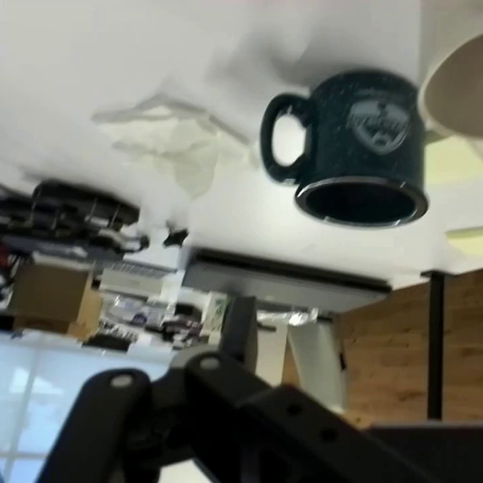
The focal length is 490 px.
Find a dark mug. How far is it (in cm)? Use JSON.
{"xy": [357, 170], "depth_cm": 33.2}
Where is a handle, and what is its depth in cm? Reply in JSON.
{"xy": [288, 104], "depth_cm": 37.6}
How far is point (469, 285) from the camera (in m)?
2.222
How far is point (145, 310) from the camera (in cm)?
159.1
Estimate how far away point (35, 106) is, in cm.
47.1
